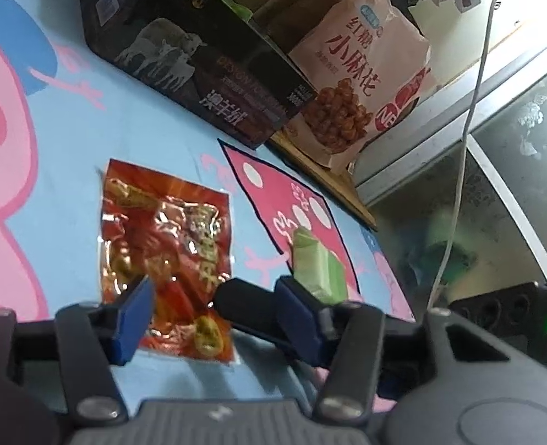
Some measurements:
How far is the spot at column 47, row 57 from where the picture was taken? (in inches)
It's roughly 7.3 inches from the lens.
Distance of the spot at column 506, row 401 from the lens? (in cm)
About 6.0 centimetres.
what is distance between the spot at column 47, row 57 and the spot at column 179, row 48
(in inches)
Roughly 3.9 inches in a straight line.
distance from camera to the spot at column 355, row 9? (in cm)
43.2 centimetres or so.
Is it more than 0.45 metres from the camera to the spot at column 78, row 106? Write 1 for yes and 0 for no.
0
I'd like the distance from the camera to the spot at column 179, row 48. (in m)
I'd estimate 0.259 metres.
